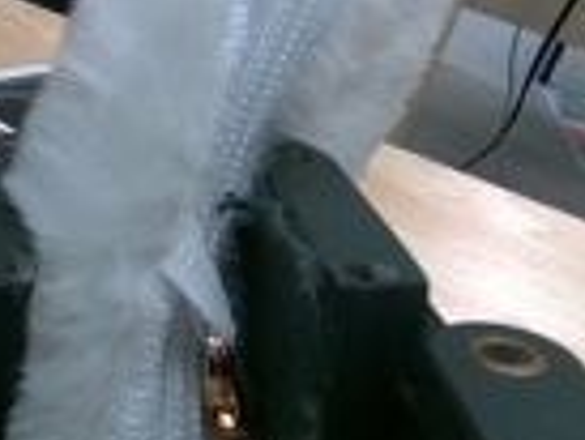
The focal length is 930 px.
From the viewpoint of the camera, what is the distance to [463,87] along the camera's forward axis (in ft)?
6.558

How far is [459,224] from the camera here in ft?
1.295

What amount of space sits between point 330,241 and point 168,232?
0.55 inches

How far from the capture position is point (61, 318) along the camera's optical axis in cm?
7.9

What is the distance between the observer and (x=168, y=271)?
83 millimetres

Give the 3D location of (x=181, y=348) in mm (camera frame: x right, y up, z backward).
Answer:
(-10, -12, -85)

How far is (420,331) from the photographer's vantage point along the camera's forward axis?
0.263 ft

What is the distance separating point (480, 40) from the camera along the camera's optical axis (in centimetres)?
220.6

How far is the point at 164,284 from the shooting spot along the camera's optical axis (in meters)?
0.083

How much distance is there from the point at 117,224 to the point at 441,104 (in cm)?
187.0

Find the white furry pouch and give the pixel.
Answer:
[236, 36]

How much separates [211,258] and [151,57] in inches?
0.77

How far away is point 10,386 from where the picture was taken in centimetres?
7.7

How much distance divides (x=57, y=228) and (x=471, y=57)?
210.0 cm

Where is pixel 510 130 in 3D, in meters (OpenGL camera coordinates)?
(0.399, 0.175, -1.923)
